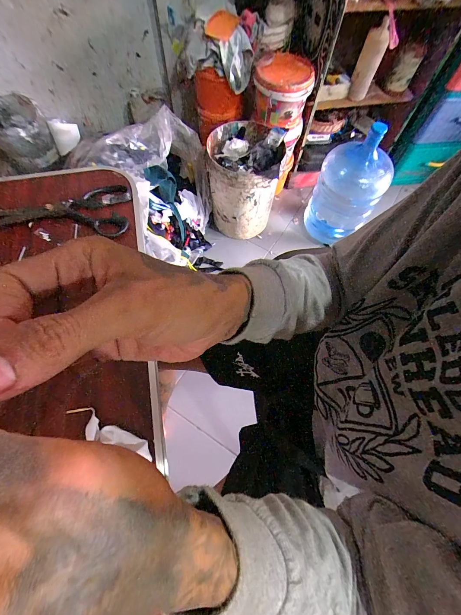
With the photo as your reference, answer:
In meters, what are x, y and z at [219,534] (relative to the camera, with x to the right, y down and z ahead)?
(-0.005, 0.103, 0.123)

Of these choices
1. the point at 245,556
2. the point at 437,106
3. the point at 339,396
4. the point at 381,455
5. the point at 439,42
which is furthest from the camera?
the point at 437,106

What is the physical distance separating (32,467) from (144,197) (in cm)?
103.1

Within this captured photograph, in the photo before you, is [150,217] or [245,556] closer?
[245,556]

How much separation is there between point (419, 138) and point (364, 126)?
0.693 ft

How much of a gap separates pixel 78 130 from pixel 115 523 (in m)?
1.51

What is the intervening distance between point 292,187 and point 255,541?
1.37 metres

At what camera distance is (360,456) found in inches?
11.88

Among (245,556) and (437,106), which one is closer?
(245,556)

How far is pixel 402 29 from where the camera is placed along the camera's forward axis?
80.3 cm

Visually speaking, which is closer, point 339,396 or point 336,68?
point 339,396

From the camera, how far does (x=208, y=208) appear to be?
44.82 inches

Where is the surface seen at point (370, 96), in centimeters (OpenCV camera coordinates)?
(51.8, -78.4, 100.2)

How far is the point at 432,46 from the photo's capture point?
2.827 ft

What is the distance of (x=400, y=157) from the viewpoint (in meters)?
1.12

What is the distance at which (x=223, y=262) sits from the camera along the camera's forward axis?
4.035 feet

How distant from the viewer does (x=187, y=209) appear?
43.42 inches

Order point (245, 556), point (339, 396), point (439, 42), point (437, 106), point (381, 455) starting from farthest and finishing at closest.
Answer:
1. point (437, 106)
2. point (439, 42)
3. point (339, 396)
4. point (381, 455)
5. point (245, 556)

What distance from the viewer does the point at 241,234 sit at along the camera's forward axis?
3.943 feet

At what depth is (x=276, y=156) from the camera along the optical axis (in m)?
1.00

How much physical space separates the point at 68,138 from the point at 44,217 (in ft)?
3.34

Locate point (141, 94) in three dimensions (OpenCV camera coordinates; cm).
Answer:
(-41.1, -98.1, 125.0)

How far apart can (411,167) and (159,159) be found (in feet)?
3.44
